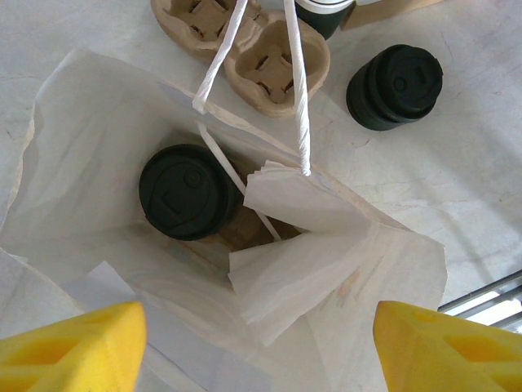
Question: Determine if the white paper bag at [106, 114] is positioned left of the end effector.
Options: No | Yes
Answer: Yes

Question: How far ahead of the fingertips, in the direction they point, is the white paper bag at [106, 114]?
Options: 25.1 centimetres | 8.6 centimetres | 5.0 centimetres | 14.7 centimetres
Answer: 14.7 centimetres

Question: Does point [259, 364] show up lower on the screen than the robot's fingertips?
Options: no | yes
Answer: yes

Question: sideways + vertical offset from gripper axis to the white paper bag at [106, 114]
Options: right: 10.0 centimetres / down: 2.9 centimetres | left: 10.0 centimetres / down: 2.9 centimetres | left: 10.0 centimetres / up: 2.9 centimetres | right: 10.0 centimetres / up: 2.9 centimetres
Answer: left: 10.0 centimetres / up: 2.9 centimetres

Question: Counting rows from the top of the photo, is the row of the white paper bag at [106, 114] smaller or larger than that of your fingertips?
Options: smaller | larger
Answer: smaller

